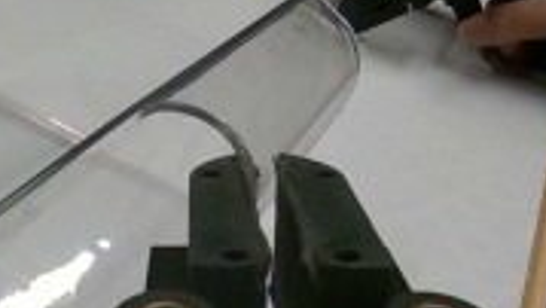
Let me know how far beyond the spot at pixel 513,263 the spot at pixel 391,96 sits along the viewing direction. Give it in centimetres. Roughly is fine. 9 centimeters
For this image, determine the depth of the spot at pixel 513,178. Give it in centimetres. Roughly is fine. 32 centimeters
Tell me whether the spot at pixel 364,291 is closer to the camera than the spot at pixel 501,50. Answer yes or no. yes
